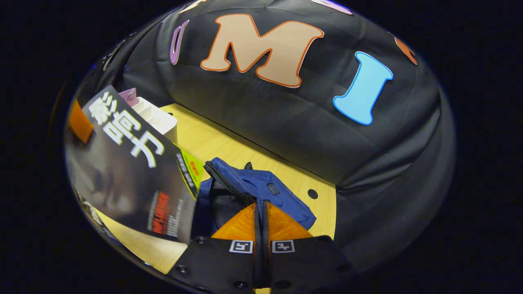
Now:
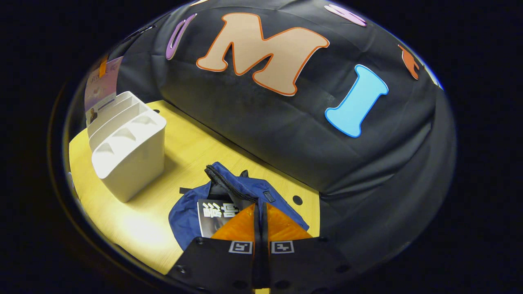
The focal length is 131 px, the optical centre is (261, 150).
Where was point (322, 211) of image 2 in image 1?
[339, 206]
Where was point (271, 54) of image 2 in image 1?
[270, 50]
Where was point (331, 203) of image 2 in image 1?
[349, 196]
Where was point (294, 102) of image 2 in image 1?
[301, 93]
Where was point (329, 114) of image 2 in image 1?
[338, 102]
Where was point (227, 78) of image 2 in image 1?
[232, 76]
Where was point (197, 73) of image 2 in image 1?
[203, 74]
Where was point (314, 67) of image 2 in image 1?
[315, 57]
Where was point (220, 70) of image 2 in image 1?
[224, 69]
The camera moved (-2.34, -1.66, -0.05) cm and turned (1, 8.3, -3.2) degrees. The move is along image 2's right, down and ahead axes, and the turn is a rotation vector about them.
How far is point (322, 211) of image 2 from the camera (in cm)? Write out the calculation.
Match in image 1: (339, 206)
Lens distortion: too large to triangulate
Depth: about 58.6 cm
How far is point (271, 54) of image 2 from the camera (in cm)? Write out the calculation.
Match in image 1: (270, 50)
Lens distortion: too large to triangulate
Depth: about 27.6 cm
